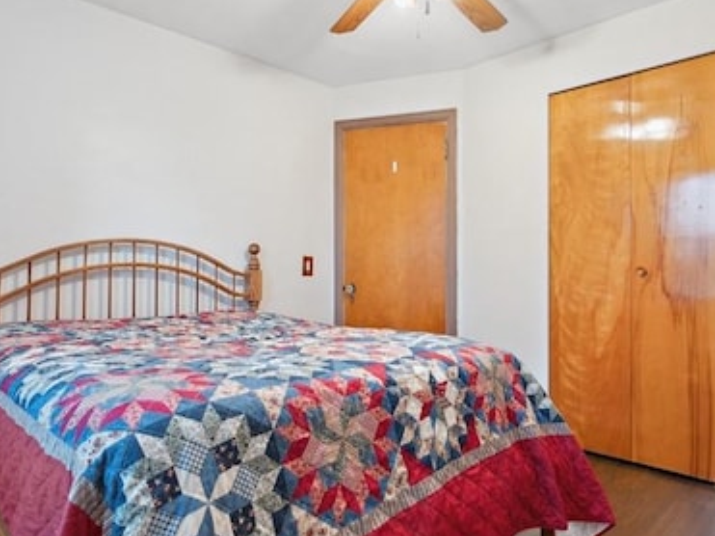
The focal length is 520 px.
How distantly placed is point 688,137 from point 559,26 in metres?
0.95

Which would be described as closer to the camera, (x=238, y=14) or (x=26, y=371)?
(x=26, y=371)

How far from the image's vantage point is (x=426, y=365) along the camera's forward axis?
1513 millimetres

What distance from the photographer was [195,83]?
10.4ft

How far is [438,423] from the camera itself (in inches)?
56.5

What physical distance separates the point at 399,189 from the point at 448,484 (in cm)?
250

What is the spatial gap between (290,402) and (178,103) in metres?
2.43

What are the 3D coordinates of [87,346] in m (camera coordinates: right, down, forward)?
(-0.91, 0.27, 1.92)

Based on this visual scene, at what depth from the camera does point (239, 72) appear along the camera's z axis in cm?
339

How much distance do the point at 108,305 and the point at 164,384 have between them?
185 centimetres

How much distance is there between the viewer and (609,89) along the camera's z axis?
270 centimetres

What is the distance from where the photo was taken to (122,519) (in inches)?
37.3

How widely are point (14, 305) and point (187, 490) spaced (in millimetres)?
2021

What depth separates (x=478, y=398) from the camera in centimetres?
157

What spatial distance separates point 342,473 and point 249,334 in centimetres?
115

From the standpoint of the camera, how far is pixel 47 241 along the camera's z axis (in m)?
2.67

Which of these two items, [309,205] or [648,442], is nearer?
[648,442]

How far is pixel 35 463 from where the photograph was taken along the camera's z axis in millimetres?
1302

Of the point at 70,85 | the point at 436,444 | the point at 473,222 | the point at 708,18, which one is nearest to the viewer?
the point at 436,444

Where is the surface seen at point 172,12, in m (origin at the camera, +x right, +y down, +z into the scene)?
(-0.95, -1.34, 2.87)

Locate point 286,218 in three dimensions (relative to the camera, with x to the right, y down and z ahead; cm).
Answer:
(-46, -34, 365)

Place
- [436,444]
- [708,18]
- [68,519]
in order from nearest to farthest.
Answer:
[68,519]
[436,444]
[708,18]

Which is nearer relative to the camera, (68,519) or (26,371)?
(68,519)
